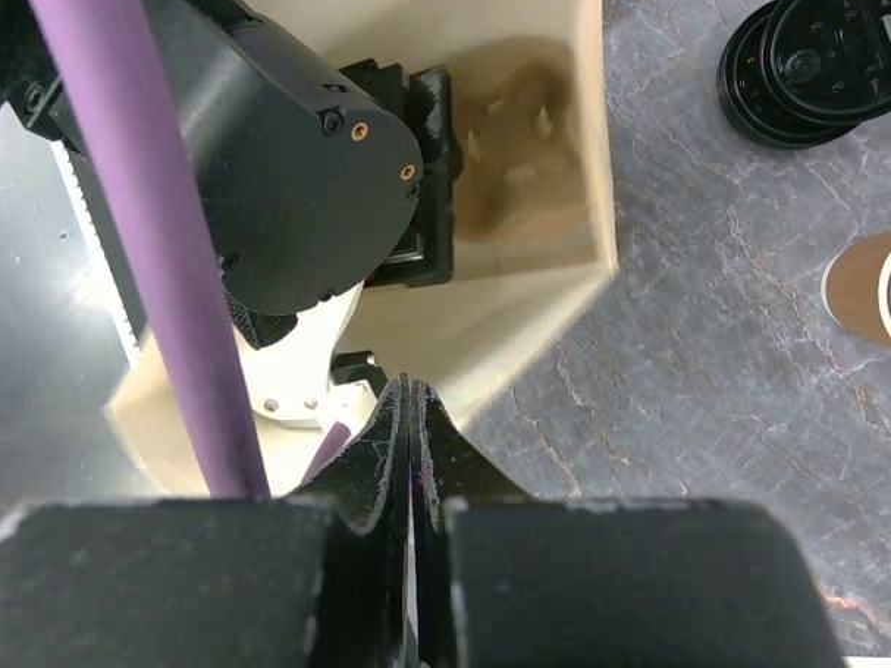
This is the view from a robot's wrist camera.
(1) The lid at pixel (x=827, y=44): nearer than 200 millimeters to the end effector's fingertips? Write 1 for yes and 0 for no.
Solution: 0
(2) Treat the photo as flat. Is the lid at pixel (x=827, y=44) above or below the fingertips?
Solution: above
